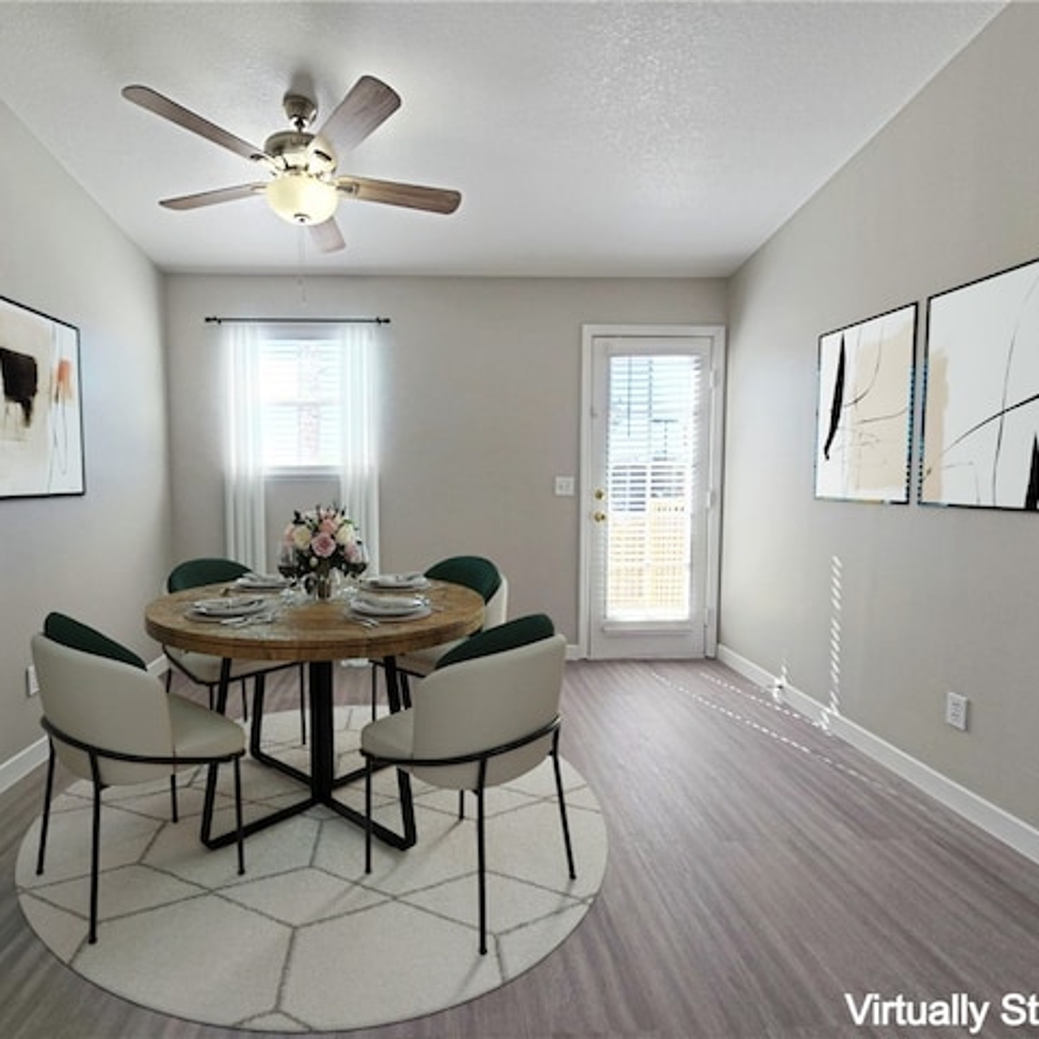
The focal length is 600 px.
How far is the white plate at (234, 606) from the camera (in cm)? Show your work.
Edges: (190, 610), (267, 607)
Physical size ≈ 24.6 cm
Size in the image = √((267 − 190)² + (610 − 607)²) = 77 px
Depth = focal length × physical size ÷ size in the image = 600 × 24.6 ÷ 77 = 191.7 cm
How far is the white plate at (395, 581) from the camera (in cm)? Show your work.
Edges: (362, 582), (429, 582)
Physical size ≈ 26.8 cm
Size in the image = 429 − 362 = 67 px
Depth = focal length × physical size ÷ size in the image = 600 × 26.8 ÷ 67 = 240.0 cm
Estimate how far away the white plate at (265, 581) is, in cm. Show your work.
Edges: (233, 582), (290, 584)
Physical size ≈ 22.6 cm
Size in the image = √((290 − 233)² + (584 − 582)²) = 57 px
Depth = focal length × physical size ÷ size in the image = 600 × 22.6 ÷ 57 = 237.9 cm
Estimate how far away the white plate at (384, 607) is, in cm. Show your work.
Edges: (349, 606), (429, 609)
Physical size ≈ 25.5 cm
Size in the image = √((429 − 349)² + (609 − 606)²) = 80 px
Depth = focal length × physical size ÷ size in the image = 600 × 25.5 ÷ 80 = 191.2 cm
